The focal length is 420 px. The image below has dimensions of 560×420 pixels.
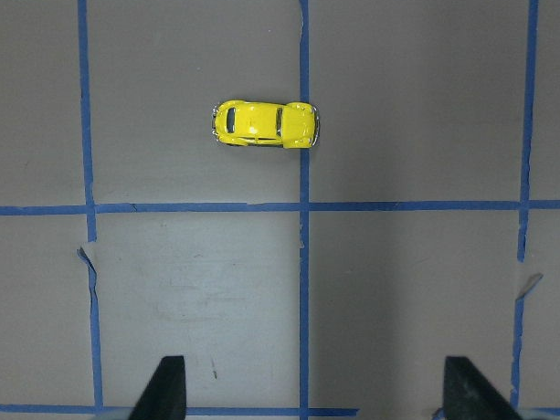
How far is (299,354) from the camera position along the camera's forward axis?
48.5 cm

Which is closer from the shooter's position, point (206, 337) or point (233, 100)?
point (233, 100)

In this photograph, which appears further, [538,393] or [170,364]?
[538,393]

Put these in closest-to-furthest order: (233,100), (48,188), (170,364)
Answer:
(170,364) < (233,100) < (48,188)

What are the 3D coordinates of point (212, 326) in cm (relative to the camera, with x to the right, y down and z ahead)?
(-7.7, 13.3, 48.3)

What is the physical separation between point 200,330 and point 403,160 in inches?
11.73

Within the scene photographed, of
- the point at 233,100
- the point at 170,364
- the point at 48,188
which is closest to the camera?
the point at 170,364

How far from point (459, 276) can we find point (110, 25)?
0.473 metres

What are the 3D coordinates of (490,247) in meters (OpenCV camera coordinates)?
(0.233, 0.042, 0.471)

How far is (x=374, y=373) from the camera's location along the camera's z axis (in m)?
0.485

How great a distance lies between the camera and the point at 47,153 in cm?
47.0

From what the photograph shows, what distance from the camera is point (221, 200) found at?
47.2 centimetres

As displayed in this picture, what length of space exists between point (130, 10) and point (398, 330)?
18.14 inches

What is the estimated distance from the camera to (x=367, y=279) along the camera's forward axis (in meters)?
0.476

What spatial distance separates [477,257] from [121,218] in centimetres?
40.0

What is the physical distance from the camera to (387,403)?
19.20 inches

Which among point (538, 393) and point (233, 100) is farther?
point (538, 393)

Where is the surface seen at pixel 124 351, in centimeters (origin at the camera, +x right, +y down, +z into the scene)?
(-18.0, 16.4, 48.8)

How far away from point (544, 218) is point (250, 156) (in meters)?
0.331

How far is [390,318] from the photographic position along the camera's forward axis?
0.479 m

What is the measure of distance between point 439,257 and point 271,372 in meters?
0.231

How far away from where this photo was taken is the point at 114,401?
49.3 centimetres

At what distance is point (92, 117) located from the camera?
1.530ft
